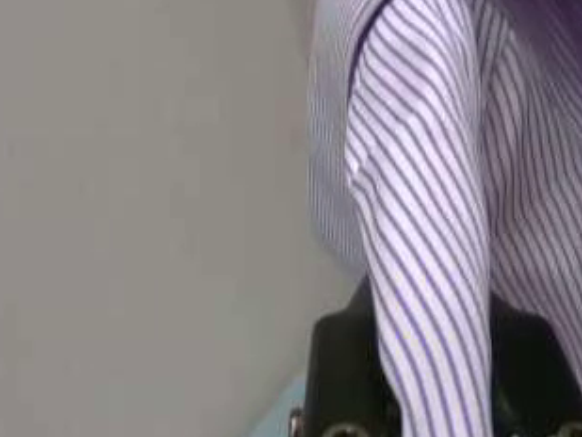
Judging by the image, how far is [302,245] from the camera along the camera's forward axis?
89.1 cm

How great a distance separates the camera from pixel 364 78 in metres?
0.13

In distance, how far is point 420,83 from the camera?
0.13 m

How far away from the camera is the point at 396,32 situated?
5.23 inches

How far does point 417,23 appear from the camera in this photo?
13.2 cm

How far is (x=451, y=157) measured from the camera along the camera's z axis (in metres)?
0.12
